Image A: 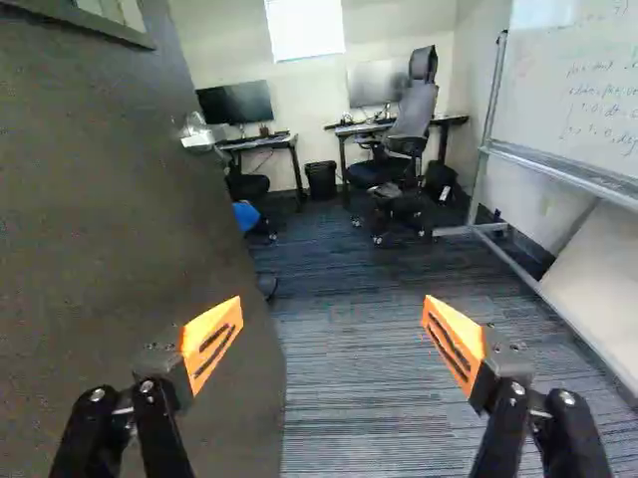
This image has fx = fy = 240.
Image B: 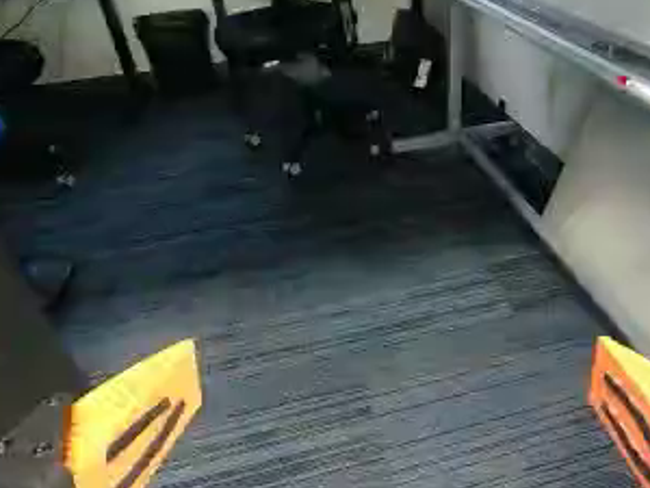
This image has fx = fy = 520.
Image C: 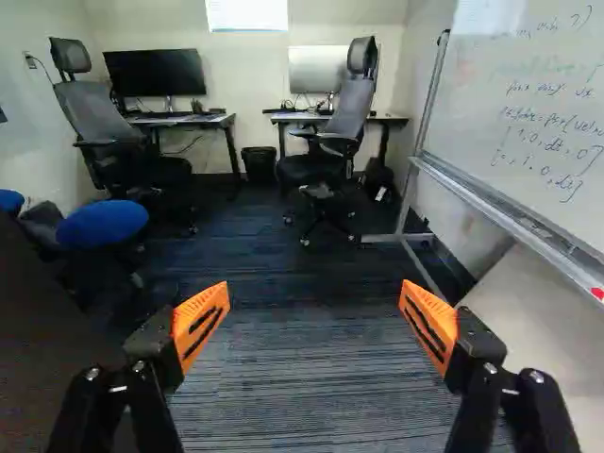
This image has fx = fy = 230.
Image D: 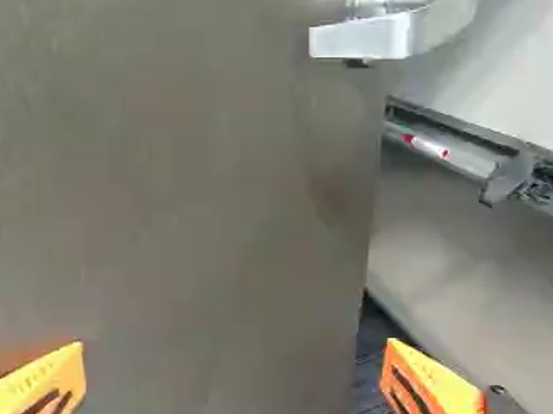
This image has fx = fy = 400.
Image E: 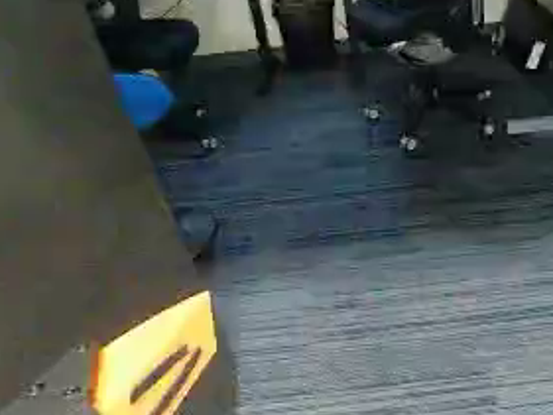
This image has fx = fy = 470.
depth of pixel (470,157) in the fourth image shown Pixel (470,157) in the fourth image shown sits about 85cm away.
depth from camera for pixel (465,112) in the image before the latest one I'd estimate 89cm.
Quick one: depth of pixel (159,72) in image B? 296cm, roughly.
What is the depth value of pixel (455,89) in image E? About 224cm from the camera.
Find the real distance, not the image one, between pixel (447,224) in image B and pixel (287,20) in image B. About 100cm apart.
